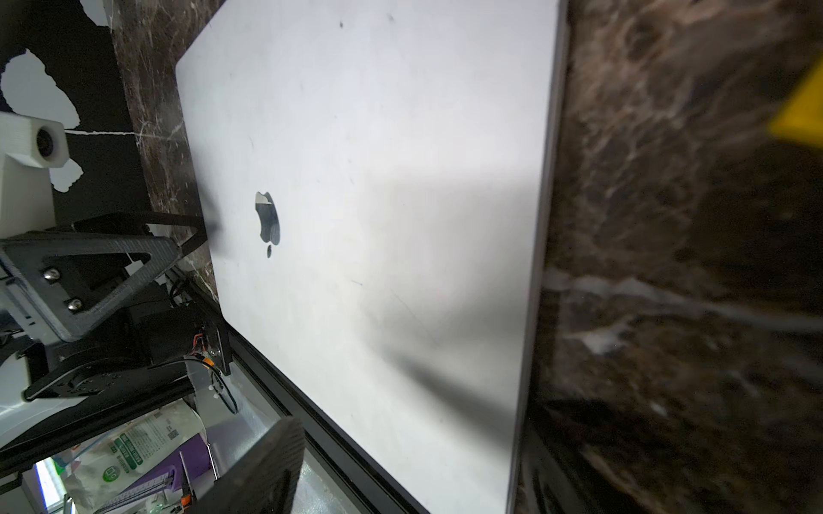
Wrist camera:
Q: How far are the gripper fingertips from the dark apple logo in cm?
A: 14.1 cm from the fingertips.
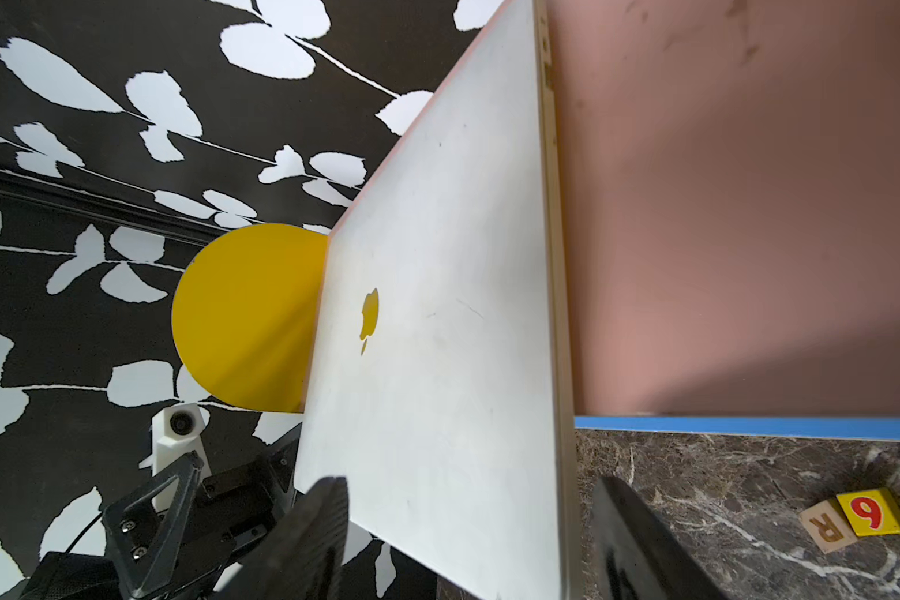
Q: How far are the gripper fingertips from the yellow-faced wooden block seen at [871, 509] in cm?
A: 41.8 cm from the fingertips.
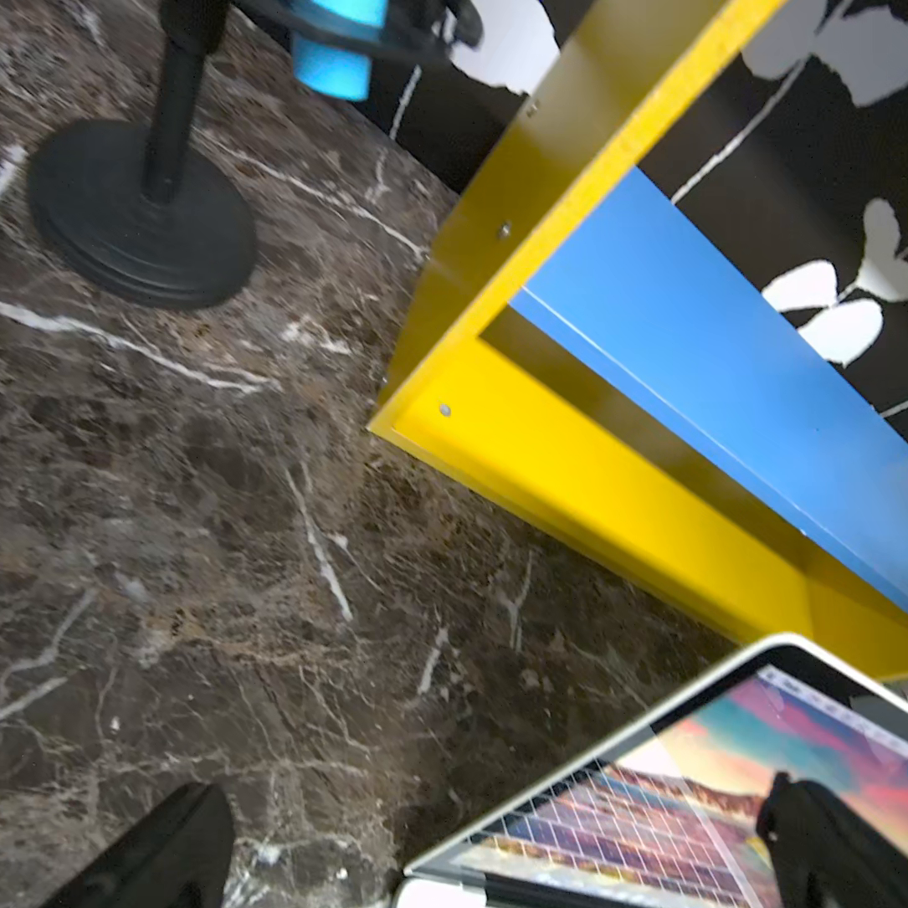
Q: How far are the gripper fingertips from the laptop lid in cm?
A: 19.3 cm from the fingertips.
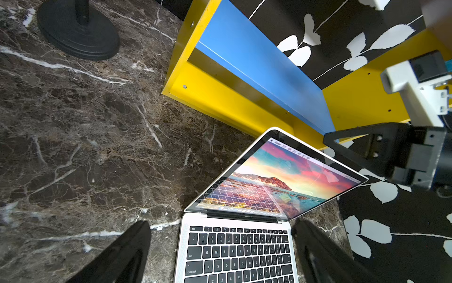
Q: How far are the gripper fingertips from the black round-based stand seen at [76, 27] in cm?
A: 36.5 cm from the fingertips.
